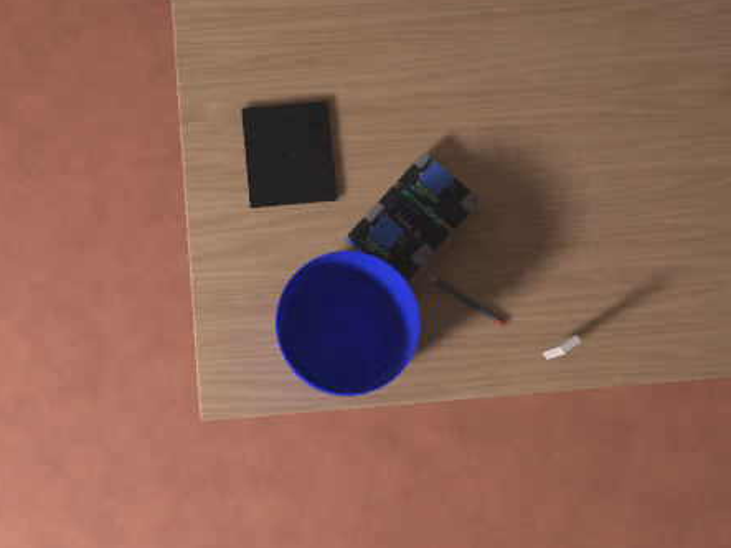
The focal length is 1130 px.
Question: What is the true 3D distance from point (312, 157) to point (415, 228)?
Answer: 13.0 centimetres

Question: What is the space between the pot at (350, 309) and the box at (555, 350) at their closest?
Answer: 14.0 centimetres

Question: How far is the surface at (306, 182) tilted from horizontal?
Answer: 0 deg

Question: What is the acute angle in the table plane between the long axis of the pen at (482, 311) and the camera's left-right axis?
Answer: 33 deg

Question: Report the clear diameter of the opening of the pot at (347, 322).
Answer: 13.0 centimetres

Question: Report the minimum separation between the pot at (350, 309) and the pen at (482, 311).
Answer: 4.8 centimetres

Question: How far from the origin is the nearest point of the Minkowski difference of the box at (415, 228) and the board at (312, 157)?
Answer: 3.4 centimetres

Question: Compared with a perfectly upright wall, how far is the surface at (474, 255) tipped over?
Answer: 90 deg

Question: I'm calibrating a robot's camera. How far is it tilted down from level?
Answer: 80 deg

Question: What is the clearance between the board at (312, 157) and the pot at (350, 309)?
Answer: 7.7 centimetres

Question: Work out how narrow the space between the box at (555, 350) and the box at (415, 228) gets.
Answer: 14.8 centimetres

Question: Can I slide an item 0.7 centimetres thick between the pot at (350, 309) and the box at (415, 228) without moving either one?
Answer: yep

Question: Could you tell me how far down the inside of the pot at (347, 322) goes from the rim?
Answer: 11.2 centimetres

